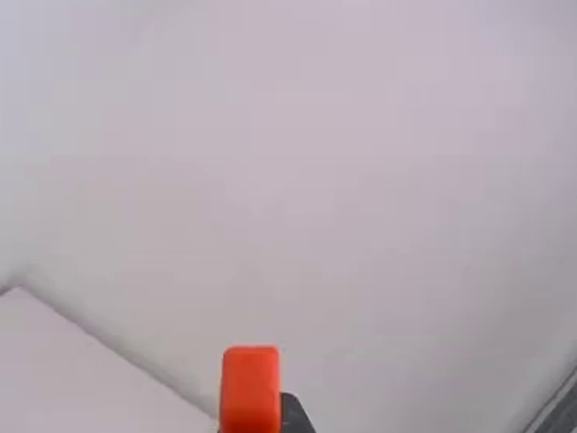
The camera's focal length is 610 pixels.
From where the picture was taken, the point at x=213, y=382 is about 38.0 inches away.
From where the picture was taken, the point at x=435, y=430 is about 36.6 inches away.
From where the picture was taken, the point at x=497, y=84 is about 33.0 inches away.
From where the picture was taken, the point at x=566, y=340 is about 34.9 inches away.
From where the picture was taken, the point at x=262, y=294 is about 36.7 inches away.
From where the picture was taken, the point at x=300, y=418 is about 3.3 inches away.
